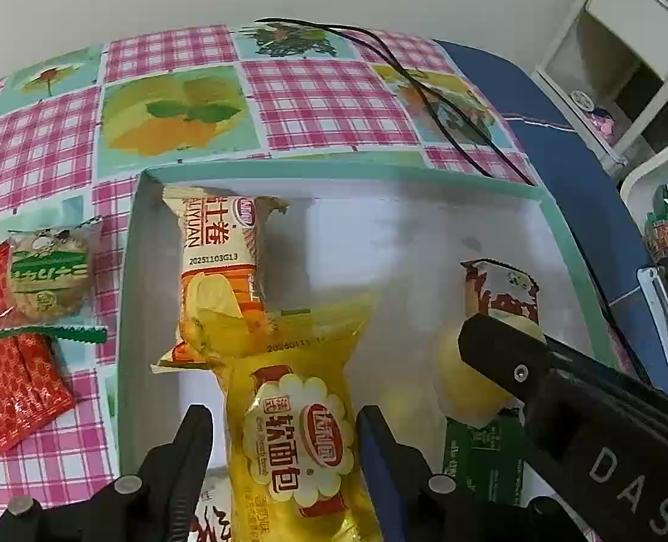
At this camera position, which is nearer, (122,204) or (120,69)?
(122,204)

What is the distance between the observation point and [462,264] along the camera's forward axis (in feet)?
0.719

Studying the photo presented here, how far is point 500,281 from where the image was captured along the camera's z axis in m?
0.201

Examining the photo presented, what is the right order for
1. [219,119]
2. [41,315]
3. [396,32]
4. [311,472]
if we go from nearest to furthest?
[311,472], [41,315], [219,119], [396,32]

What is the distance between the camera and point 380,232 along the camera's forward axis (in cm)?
22.8

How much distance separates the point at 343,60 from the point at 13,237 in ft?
1.034

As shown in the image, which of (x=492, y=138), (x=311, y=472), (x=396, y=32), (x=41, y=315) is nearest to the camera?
(x=311, y=472)

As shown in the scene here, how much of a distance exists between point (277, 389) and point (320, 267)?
9.7cm

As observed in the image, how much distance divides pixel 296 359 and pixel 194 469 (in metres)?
0.056

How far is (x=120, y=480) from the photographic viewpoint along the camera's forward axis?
0.065 m

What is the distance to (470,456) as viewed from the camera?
15.0 centimetres

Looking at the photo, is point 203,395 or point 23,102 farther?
point 23,102

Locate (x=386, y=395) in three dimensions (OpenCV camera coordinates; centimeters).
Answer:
(2.8, 6.3, 18.1)

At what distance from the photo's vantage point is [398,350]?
0.194 metres

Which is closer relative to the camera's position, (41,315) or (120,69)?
(41,315)

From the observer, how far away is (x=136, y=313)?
157 mm

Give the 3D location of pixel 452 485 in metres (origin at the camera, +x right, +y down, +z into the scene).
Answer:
(0.030, 0.049, 0.074)

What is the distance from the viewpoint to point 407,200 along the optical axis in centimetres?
24.5

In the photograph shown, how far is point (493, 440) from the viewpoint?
15.6 centimetres

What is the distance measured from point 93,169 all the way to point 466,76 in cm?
39.4

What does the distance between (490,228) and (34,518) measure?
28.9 centimetres

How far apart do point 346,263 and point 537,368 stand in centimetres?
13.6

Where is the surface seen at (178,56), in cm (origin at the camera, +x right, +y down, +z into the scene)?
(-13.2, -20.4, 27.9)
